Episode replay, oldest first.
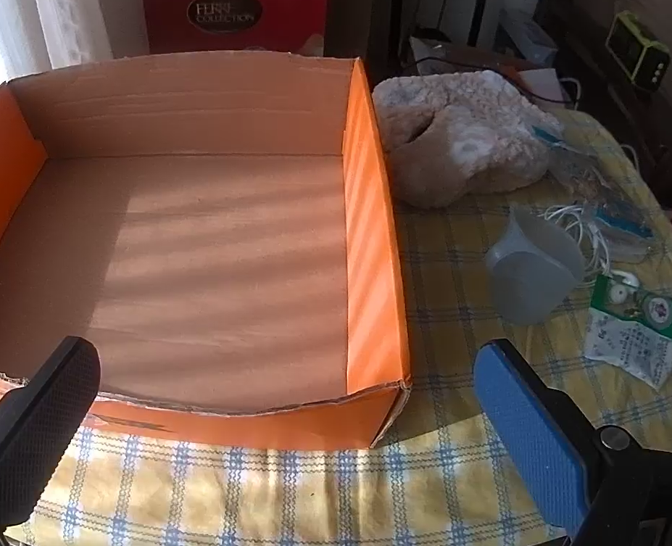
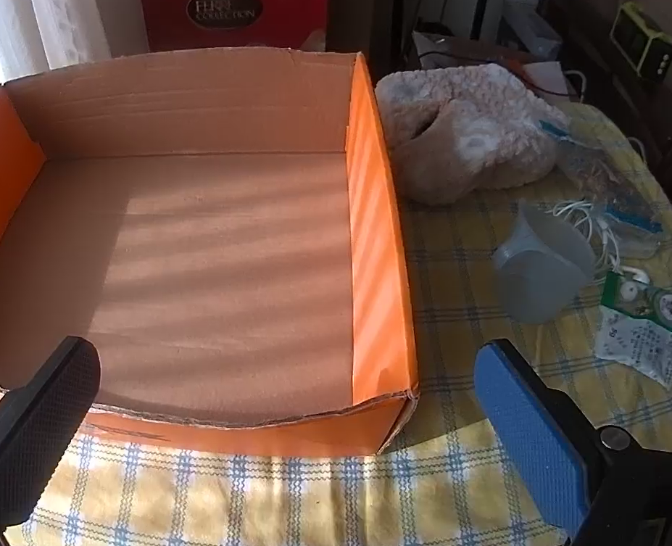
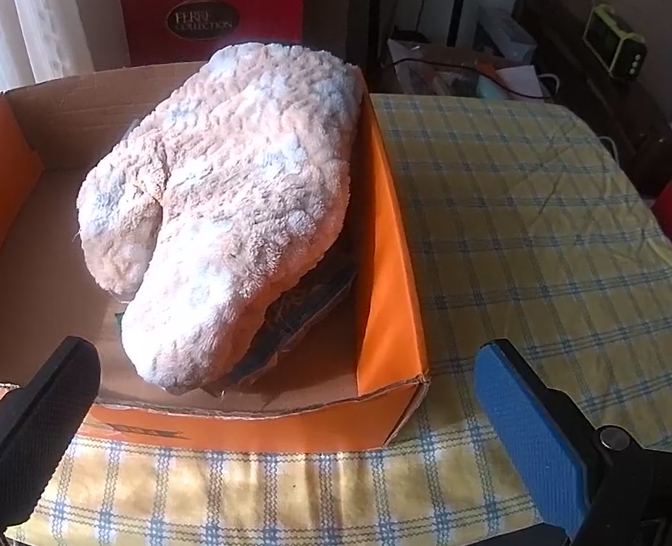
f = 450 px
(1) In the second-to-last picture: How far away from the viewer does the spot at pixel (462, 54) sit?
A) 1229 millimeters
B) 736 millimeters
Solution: B
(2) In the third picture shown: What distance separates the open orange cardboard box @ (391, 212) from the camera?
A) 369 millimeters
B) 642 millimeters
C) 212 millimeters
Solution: C
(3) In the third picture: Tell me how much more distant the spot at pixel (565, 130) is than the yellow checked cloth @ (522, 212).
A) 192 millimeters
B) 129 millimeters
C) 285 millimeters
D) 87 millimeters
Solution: D
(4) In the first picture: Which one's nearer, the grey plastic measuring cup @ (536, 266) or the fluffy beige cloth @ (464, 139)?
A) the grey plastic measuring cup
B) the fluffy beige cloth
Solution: A
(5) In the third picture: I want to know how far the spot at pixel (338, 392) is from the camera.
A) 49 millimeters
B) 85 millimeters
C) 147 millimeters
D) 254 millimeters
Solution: D
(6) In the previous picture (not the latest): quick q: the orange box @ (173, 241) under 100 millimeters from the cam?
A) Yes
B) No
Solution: B
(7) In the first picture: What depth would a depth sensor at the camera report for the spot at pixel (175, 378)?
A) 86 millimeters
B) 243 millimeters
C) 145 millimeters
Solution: B
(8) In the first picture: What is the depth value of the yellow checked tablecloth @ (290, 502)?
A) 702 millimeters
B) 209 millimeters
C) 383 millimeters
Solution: B
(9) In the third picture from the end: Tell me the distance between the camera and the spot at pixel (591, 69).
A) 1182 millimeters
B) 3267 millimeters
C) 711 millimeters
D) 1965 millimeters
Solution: C
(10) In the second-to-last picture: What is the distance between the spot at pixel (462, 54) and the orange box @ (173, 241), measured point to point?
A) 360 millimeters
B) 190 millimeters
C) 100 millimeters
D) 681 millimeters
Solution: D
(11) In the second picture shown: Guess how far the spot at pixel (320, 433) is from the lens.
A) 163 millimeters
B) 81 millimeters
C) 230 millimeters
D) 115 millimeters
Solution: A
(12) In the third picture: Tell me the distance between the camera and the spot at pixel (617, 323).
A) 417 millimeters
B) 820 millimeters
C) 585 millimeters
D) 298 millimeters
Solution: D
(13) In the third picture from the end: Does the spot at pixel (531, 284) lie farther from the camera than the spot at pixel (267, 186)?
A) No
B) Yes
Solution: A
